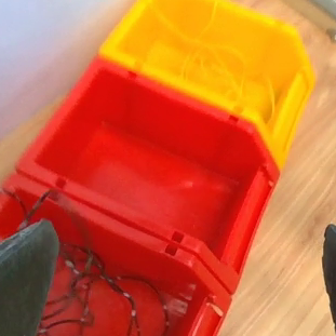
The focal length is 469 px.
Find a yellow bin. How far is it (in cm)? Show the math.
Position in the image: (141, 35)
Edges: (133, 3), (303, 108)
Apparent size = √((303 − 133)² + (108 − 3)²) = 200 px
True size ≈ 18.5 cm
Depth = focal length × true size ÷ apparent size = 469 × 18.5 ÷ 200 = 43.4 cm
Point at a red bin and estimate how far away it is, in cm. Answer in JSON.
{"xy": [217, 321], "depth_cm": 34.1}
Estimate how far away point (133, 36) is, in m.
0.416
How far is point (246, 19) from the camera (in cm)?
43.4
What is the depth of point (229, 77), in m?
0.483
